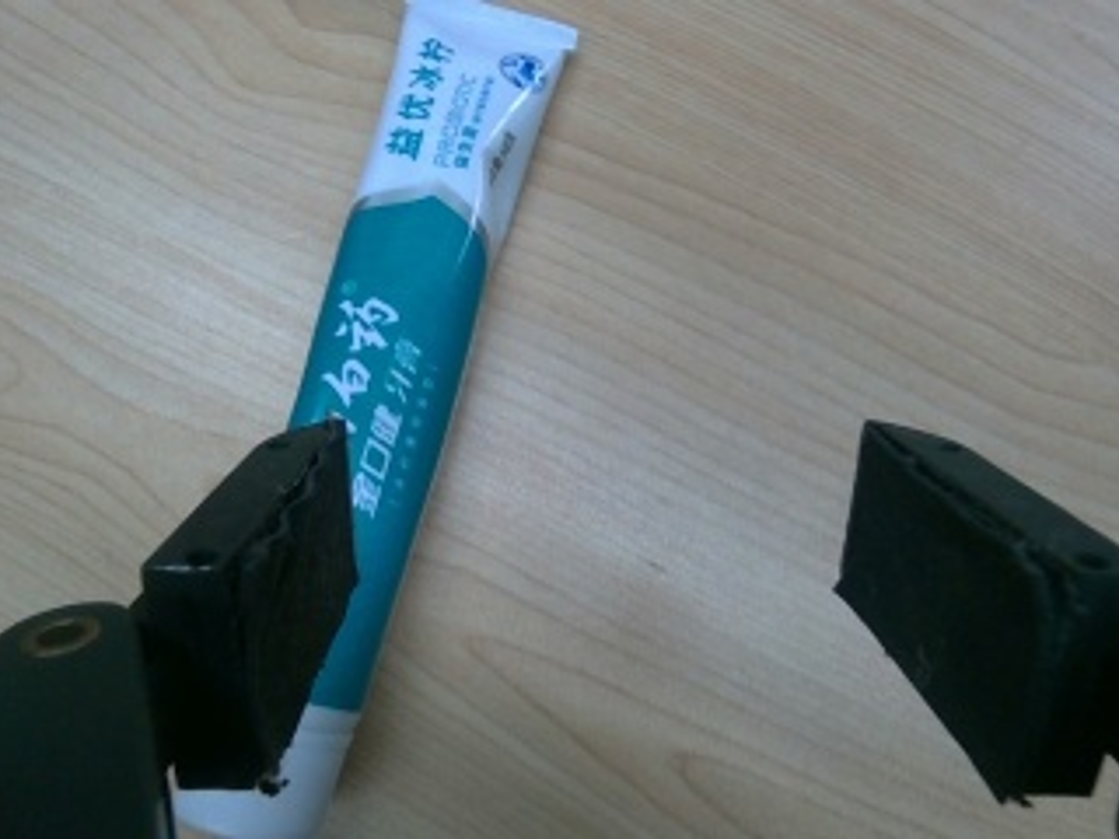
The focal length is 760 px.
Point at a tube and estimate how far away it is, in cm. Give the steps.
Position in the image: (396, 351)
Edge pixels: (294, 402), (441, 446)
Span in pixels = sqrt((441 - 294)**2 + (446 - 402)**2) = 153 px
Real span ~ 3.1 cm
Distance = focal length * real span / span in pixels = 760 * 3.1 / 153 = 15.4 cm
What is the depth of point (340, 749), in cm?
14.8
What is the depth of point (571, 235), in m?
0.191
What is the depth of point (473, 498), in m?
0.172
